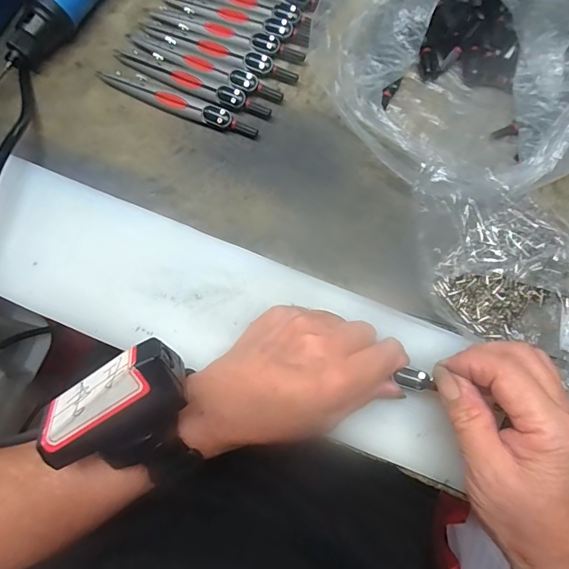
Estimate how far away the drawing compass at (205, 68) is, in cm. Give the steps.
Endpoints: (128, 36), (283, 96)
Physical span ≈ 12.6 cm
Span in pixels = √((283 - 128)² + (96 - 36)²) = 166 px
Focal length ≈ 430 px
Depth = focal length × physical span / span in pixels = 430 × 12.6 / 166 = 32.6 cm
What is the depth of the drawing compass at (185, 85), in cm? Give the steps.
Endpoints: (115, 52), (271, 114)
Physical span ≈ 12.6 cm
Span in pixels = √((271 - 115)² + (114 - 52)²) = 168 px
Depth = focal length × physical span / span in pixels = 430 × 12.6 / 168 = 32.2 cm
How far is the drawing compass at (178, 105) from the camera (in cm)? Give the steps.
Endpoints: (98, 77), (258, 132)
Physical span ≈ 12.7 cm
Span in pixels = √((258 - 98)² + (132 - 77)²) = 169 px
Depth = focal length × physical span / span in pixels = 430 × 12.7 / 169 = 32.3 cm
